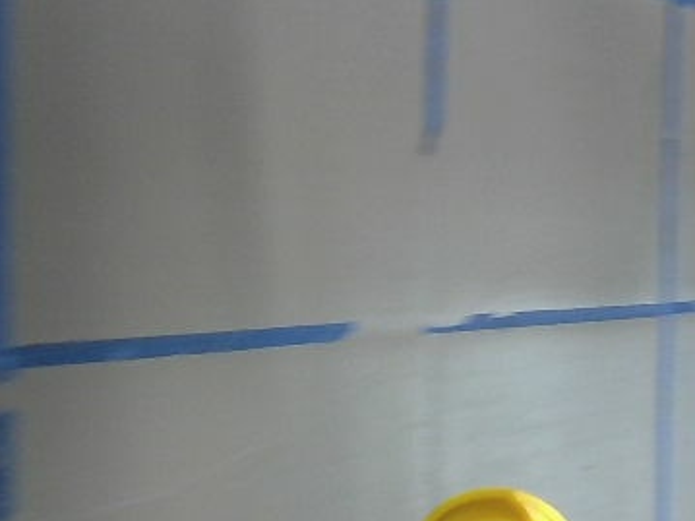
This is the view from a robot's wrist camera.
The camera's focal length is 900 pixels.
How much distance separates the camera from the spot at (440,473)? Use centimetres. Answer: Roughly 54cm.
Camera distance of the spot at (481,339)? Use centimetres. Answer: About 57cm from the camera.
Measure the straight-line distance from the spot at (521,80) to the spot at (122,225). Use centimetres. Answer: Around 29cm.
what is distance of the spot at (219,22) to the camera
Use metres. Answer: Somewhere near 0.46m.
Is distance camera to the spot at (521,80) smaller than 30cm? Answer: No.
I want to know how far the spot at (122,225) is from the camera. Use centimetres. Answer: 43cm.
